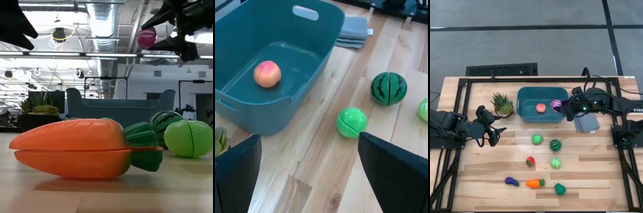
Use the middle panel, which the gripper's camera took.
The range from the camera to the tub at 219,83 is 14 in.
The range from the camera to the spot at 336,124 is 14 in.
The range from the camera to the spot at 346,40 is 20 in.
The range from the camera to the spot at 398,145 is 14 in.
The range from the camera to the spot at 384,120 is 15 in.
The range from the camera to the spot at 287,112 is 11 in.
